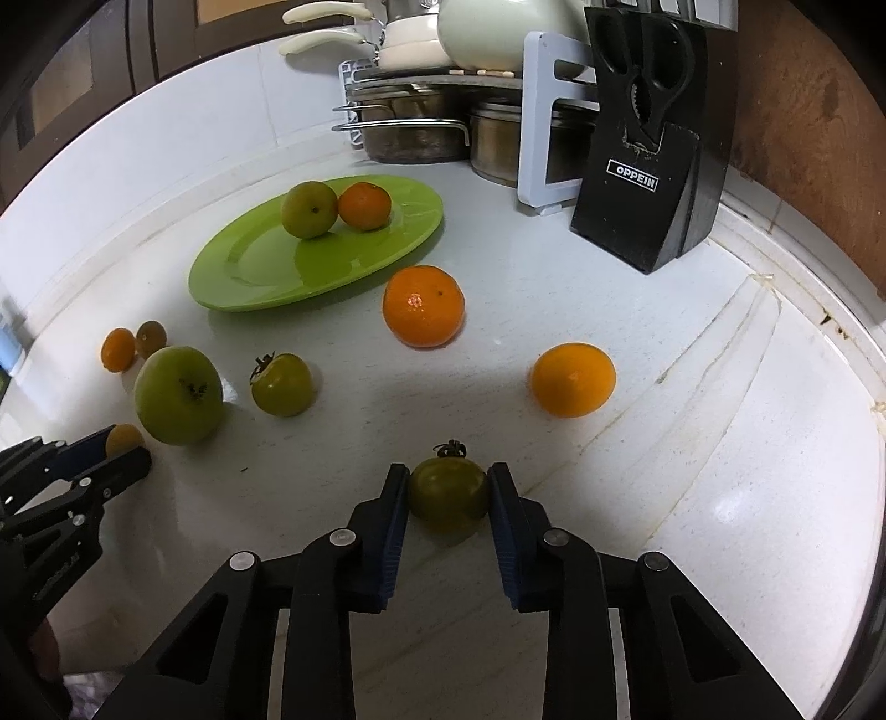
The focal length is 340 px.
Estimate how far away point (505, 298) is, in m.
0.200
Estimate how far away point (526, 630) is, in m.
0.093
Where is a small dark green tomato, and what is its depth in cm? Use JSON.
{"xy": [448, 492], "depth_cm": 10.1}
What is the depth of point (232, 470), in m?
0.132
